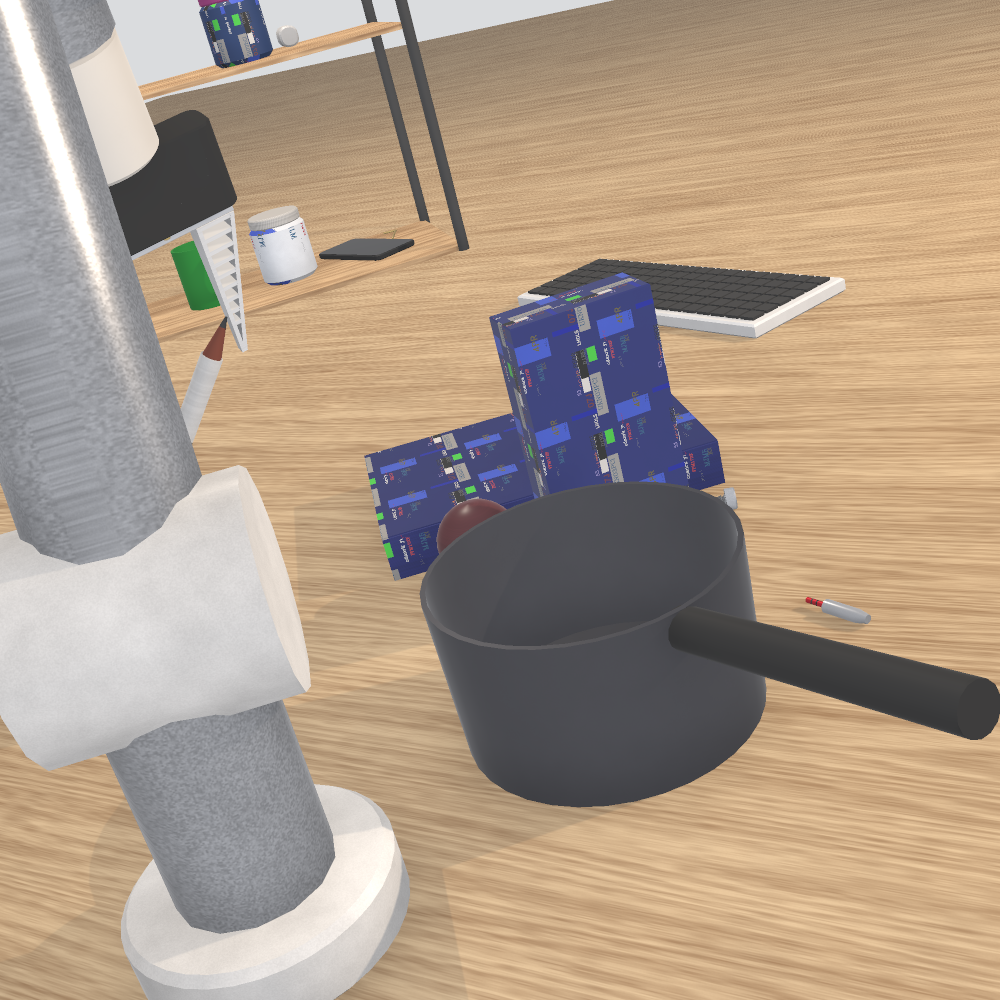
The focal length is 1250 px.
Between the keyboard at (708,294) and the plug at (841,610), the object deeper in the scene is the keyboard.
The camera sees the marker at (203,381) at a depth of 85 centimeters.
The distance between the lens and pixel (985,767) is 57 centimeters.
